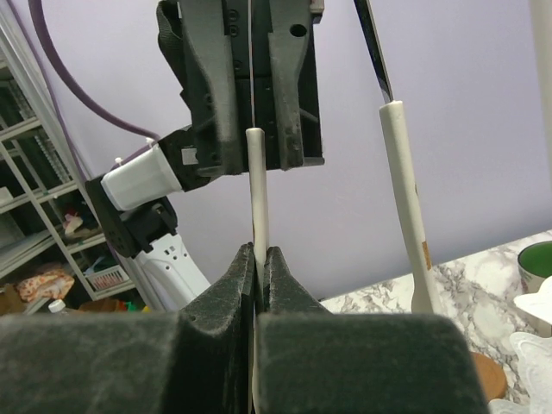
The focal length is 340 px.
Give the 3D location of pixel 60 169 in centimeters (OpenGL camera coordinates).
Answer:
(-154.6, 28.4, -237.5)

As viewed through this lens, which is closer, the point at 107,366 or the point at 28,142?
the point at 107,366

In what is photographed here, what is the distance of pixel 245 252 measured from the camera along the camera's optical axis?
135 mm

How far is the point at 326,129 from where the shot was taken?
2.290 feet

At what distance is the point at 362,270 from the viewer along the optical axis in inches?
31.68

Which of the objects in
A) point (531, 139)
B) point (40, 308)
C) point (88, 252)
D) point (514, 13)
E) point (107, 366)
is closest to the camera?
point (107, 366)

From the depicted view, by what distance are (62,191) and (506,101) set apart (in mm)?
2507

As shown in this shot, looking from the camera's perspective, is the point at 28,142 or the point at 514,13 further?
the point at 28,142

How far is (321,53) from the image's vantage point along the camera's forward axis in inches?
25.58

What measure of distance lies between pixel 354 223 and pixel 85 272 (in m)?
2.29

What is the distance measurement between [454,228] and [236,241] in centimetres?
49.9

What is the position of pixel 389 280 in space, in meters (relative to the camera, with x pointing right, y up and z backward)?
(0.250, -0.161, -0.761)

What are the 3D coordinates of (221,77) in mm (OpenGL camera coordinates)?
(-24, 55, -140)

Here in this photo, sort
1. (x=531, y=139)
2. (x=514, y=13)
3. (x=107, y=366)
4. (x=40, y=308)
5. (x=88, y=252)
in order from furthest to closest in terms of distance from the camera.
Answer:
(x=88, y=252) → (x=40, y=308) → (x=531, y=139) → (x=514, y=13) → (x=107, y=366)

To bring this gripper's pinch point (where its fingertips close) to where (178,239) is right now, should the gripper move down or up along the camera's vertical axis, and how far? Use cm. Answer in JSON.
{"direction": "down", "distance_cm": 2.7}

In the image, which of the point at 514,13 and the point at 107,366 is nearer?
the point at 107,366

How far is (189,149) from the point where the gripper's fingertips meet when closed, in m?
0.19

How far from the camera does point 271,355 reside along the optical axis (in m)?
0.03

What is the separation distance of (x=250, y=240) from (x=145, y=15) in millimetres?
497

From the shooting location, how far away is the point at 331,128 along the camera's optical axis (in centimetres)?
69.7

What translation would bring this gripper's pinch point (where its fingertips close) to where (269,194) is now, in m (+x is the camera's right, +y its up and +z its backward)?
(-0.014, 0.052, -0.595)

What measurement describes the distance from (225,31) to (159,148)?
7.98 inches

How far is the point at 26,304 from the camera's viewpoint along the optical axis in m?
2.19

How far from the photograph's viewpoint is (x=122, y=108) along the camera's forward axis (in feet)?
2.25

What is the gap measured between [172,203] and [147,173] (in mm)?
376

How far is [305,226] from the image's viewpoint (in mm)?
769

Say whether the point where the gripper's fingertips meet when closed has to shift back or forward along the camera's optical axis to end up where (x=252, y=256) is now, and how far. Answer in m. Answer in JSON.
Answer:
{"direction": "back", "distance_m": 0.019}
